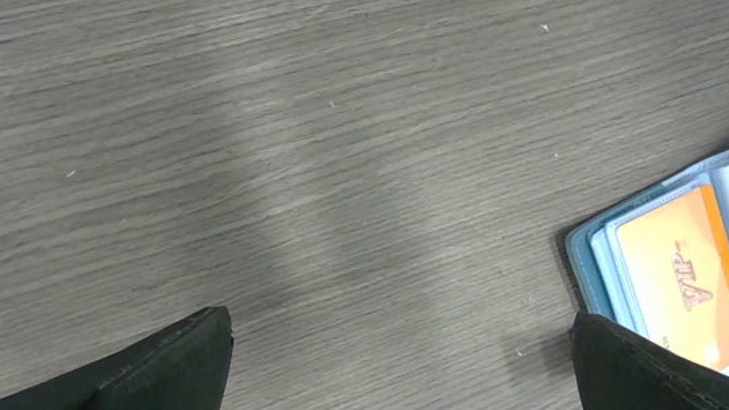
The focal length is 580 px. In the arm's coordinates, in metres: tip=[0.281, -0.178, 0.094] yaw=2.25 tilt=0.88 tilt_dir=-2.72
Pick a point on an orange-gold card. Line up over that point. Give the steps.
Orange-gold card: pixel (674, 240)
Where the gripper would land: (340, 294)
Error right in the image ≈ 0.146 m
Error up in the image ≈ 0.021 m
Image right, in the arm's axes = (cos(yaw), sin(yaw)) = (cos(2.25), sin(2.25)) = (-0.628, 0.778)
Image up, in the arm's axes = (-sin(yaw), cos(yaw)) = (-0.778, -0.628)
Move = error right × image right + error up × image up = 0.146 × (-0.628, 0.778) + 0.021 × (-0.778, -0.628) = (-0.108, 0.100) m
Goal = tip + move = (0.281, -0.178) + (-0.108, 0.100) = (0.173, -0.078) m
Length of the move = √((-0.108)² + 0.100²) = 0.147 m
Lined up already (within 0.02 m)? 0.147 ≥ 0.02, so no
